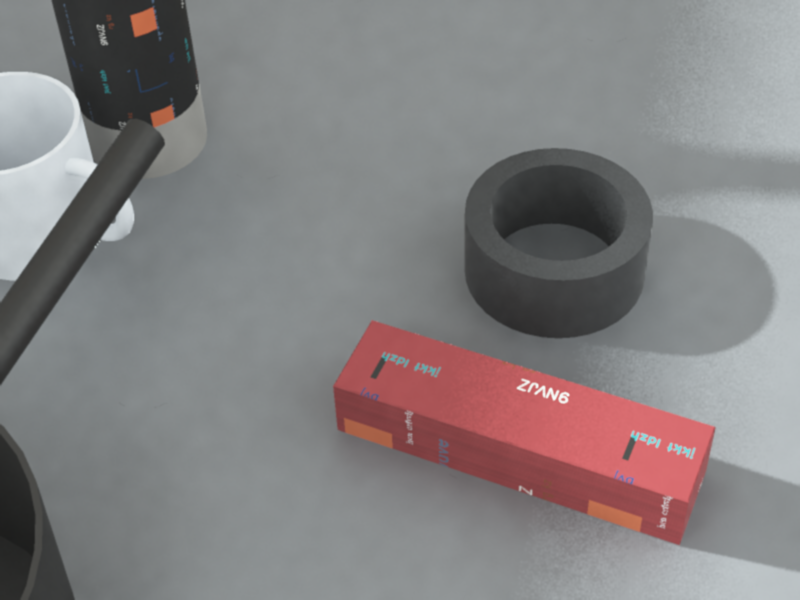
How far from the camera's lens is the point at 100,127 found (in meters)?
0.88

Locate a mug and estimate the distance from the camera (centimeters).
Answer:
[48, 178], 80.5 centimeters

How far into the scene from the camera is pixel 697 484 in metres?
0.71

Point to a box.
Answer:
(525, 430)

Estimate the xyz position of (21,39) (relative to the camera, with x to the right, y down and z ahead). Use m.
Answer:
(-0.262, -0.181, 1.004)

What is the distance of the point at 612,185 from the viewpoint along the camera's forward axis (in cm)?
82.1

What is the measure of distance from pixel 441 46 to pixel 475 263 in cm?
23.5

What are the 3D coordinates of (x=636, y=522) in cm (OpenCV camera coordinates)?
(11.7, 11.0, 71.8)

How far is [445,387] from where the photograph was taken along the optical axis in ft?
2.42

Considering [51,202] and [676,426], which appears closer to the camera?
[676,426]

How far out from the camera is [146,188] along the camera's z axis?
900 millimetres

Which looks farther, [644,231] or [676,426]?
[644,231]

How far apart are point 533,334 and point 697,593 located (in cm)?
17.9

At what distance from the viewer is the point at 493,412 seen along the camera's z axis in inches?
28.62

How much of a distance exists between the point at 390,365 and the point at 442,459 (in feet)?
0.18

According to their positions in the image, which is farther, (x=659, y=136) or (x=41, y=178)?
(x=659, y=136)

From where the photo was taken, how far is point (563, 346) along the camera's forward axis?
80.5 cm

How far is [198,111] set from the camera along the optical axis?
0.90 metres

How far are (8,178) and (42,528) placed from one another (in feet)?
0.85
